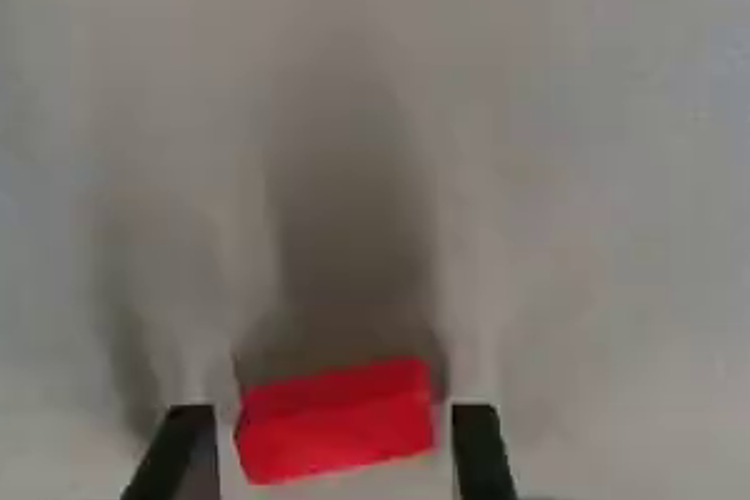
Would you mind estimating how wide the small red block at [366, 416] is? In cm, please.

1.5 centimeters

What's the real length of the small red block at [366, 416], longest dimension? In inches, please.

1.3 inches

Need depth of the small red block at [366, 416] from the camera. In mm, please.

153 millimeters

